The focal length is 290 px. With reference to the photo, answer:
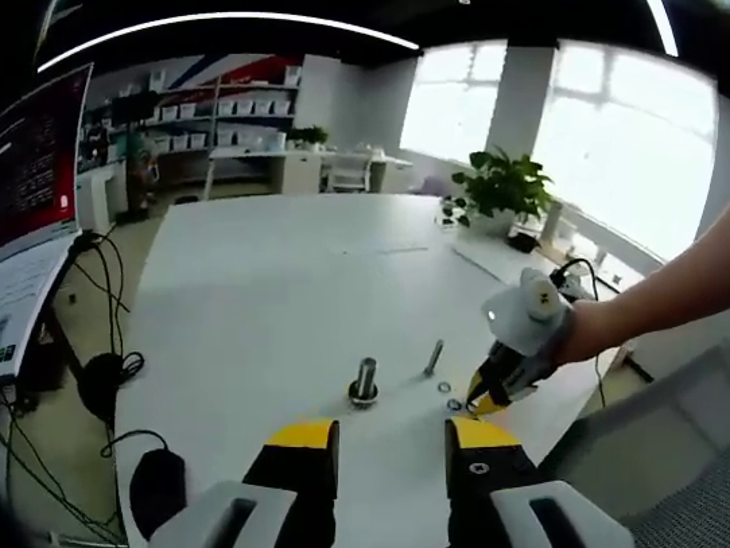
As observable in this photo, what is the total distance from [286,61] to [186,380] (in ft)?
18.81

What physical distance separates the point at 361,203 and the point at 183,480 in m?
1.06

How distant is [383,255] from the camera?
2.338 ft

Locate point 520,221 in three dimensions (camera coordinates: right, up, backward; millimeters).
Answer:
(672, 240, -1100)

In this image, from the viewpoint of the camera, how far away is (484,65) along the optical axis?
2805mm

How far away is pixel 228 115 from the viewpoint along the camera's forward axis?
400.0cm

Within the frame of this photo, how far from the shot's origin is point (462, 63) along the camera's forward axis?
3103 millimetres

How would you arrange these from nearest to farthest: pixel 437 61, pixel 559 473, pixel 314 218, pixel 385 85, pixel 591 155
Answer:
pixel 559 473 < pixel 314 218 < pixel 591 155 < pixel 437 61 < pixel 385 85

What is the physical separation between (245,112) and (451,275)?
5048mm

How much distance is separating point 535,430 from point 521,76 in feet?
11.83

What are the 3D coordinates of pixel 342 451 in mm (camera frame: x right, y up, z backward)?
(-27, -191, -265)

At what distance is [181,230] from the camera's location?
27.95 inches

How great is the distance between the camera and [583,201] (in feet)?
6.83

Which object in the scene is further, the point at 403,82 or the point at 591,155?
the point at 403,82

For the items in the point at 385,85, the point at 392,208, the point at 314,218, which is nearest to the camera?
the point at 314,218

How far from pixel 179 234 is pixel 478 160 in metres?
1.08

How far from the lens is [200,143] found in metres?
3.89

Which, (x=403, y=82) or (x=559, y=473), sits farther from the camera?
(x=403, y=82)

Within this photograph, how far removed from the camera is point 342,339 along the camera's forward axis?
42.7cm

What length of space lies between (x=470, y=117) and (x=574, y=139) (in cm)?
150.5

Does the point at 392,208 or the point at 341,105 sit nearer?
the point at 392,208

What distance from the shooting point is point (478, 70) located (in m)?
2.90

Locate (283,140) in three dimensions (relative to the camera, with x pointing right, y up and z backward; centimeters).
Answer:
(-94.3, 152.7, -292.0)
